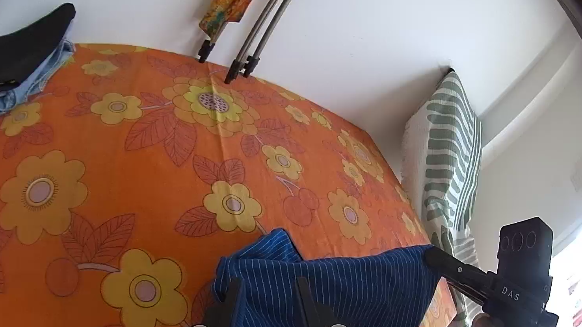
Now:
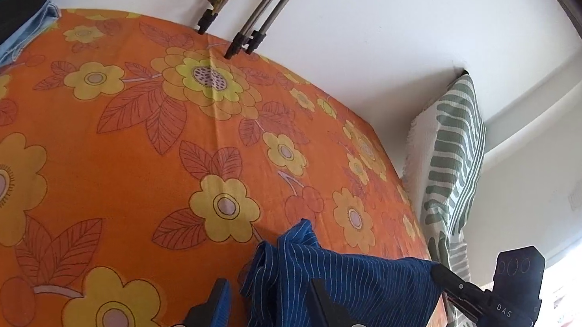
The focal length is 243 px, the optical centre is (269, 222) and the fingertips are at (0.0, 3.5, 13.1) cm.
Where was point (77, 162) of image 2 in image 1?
[111, 173]
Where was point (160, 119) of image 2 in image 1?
[175, 138]
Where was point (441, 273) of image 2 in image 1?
[436, 256]
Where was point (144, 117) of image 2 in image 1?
[162, 138]
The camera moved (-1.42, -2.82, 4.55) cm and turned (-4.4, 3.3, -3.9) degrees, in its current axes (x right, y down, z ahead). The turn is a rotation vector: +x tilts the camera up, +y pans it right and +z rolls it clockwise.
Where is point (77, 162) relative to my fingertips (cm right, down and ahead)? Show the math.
Same point in image 1: (111, 173)
Lens distortion: large, but it mostly cancels out here
Without the rotation = (111, 173) rotated by (4.4, -3.3, 3.9) degrees = (91, 139)
Disparity in y = 139 - 162 = -23 px
Pixels from centre = 139 - 222 = -83 px
Depth = (focal length * move down - pixels from centre * move ahead) / disparity = (243 * (-2.82) - (-83) * 4.55) / (-23) = (-685.26 - (-377.65)) / (-23) = -307.61 / (-23) = 13.4 cm
Right of the camera: about -14.1 cm
Down from the camera: about -4.4 cm
Offset = (right, down, depth) - fingertips = (-14.1, -4.4, 13.4) - (0.0, 3.5, 13.1) = (-14.1, -7.9, 0.3) cm
Is that point where the fingertips would close? no
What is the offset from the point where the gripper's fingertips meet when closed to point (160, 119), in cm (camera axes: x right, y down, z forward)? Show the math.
Same point in image 1: (175, 138)
Lens distortion: too large to triangulate
Depth: about 20.7 cm
Right of the camera: about -10.7 cm
Down from the camera: about -10.2 cm
Offset = (right, down, depth) - fingertips = (-10.7, -10.2, 20.7) - (0.0, 3.5, 13.1) = (-10.7, -13.7, 7.6) cm
Is that point where the fingertips would close? no
